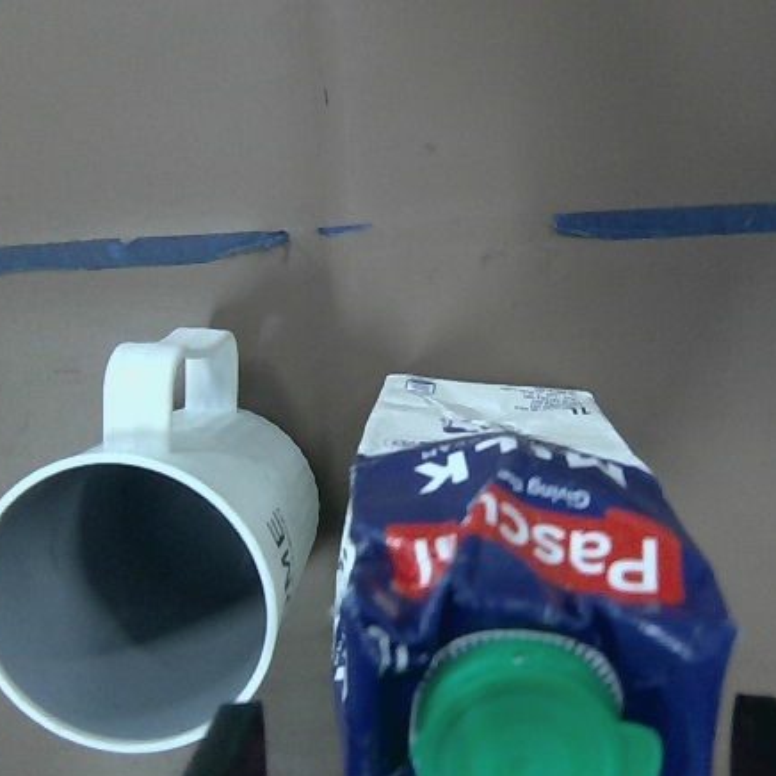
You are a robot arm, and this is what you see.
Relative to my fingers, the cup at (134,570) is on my left.
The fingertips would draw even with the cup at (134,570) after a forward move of 13 cm.
